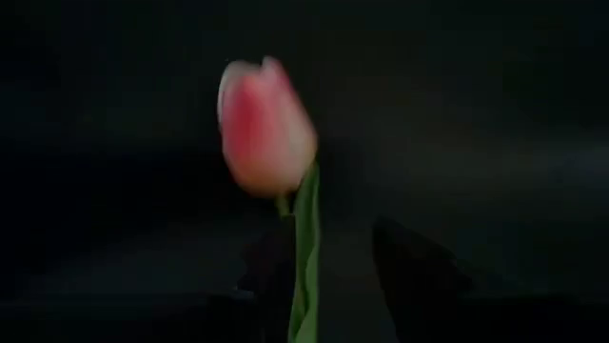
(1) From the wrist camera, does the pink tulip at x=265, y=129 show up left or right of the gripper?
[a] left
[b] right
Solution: a
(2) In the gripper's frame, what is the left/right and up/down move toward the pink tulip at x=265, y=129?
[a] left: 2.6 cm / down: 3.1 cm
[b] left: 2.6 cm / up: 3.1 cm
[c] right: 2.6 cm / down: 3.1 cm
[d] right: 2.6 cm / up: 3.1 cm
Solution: b
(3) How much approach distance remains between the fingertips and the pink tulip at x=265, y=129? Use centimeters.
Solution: 2.1 cm
